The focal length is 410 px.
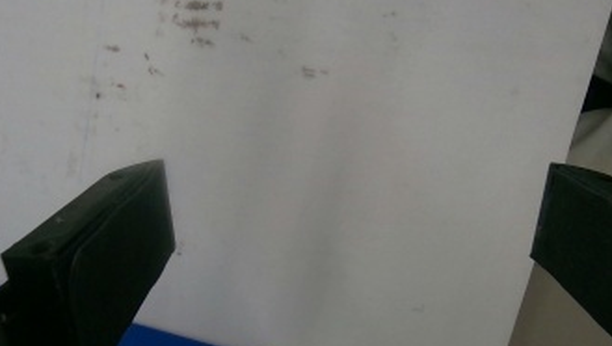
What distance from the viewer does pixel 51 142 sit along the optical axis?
0.267 meters

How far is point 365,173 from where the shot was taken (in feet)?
0.817

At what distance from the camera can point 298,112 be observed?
248 mm

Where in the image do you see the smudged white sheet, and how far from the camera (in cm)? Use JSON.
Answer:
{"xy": [337, 173], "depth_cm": 25.1}

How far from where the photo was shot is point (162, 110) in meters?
0.257

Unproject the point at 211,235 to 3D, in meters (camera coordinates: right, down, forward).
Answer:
(-0.062, 0.040, 0.264)

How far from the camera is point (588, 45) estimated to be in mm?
227

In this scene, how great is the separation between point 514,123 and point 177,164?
20.9 cm

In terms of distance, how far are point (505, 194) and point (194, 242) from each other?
0.198 metres

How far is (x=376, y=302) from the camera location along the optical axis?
0.852ft

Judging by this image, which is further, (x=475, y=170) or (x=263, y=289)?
(x=263, y=289)

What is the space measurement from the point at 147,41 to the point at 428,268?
0.226 meters

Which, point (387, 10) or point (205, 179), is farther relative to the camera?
point (205, 179)

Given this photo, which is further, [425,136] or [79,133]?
[79,133]

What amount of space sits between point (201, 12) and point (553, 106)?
218 millimetres

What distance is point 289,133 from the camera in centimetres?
25.0

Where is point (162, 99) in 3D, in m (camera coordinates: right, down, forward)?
(-0.091, -0.047, 0.256)

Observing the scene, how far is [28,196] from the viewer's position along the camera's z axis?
274 mm
